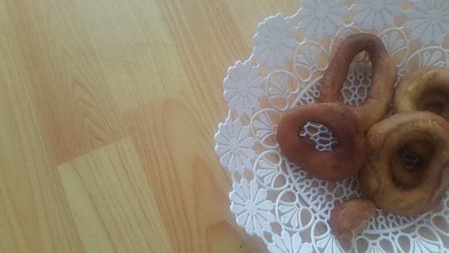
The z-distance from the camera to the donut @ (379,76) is 21.7 in.
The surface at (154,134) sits 22.3 in from the camera.
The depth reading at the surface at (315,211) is 21.2 in.
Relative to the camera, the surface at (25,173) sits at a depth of 22.0 in.
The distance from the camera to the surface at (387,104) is 21.7 in.
